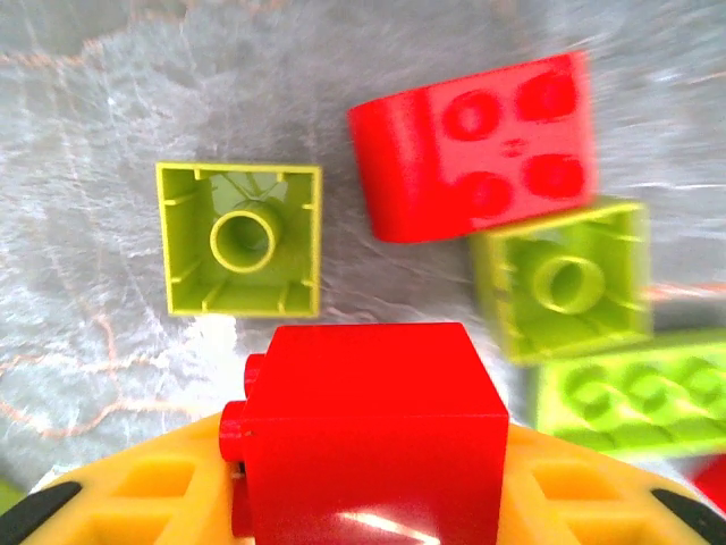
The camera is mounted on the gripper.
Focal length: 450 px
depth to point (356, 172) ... 11.0 cm
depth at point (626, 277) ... 9.8 cm
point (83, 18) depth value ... 9.8 cm
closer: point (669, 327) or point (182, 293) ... Point (182, 293)
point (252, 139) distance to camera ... 10.7 cm
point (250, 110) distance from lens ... 10.5 cm
